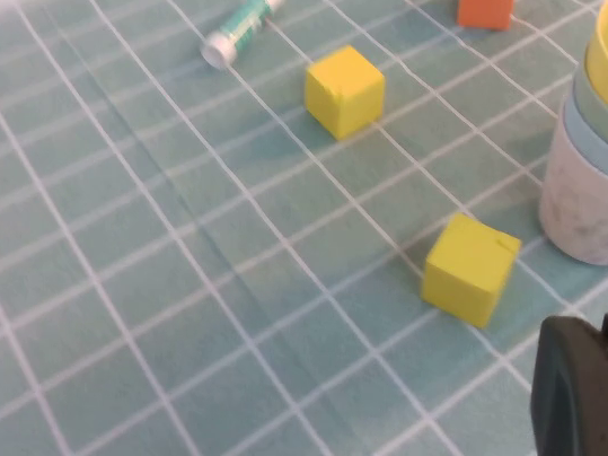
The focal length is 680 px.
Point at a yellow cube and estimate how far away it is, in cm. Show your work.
Location: (469, 263)
Edges: (448, 312), (486, 225)
Size in the image = √((486 - 448)² + (312 - 225)²) = 95 px
True size ≈ 4.8 cm
Depth = focal length · true size / size in the image = 680 · 4.8 / 95 = 34.4 cm
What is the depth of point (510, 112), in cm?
44.2
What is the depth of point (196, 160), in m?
0.423
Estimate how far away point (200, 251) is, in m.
0.381
